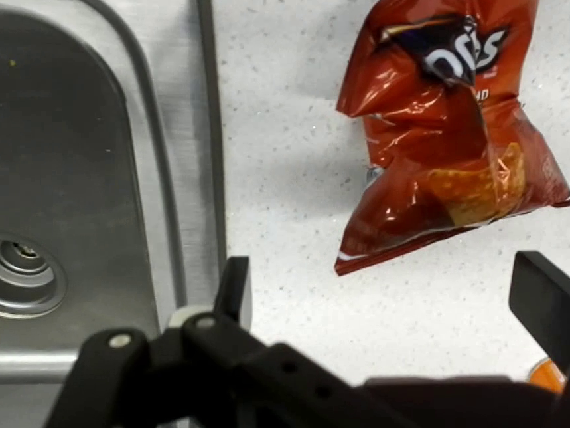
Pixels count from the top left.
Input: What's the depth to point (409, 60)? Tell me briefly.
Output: 193 mm from the camera.
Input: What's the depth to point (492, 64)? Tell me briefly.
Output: 209 mm from the camera.
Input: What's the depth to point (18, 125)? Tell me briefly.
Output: 395 mm from the camera.
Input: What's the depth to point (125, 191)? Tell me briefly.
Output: 436 mm from the camera.
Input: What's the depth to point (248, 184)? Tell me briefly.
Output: 289 mm from the camera.
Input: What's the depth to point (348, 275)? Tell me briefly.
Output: 336 mm from the camera.
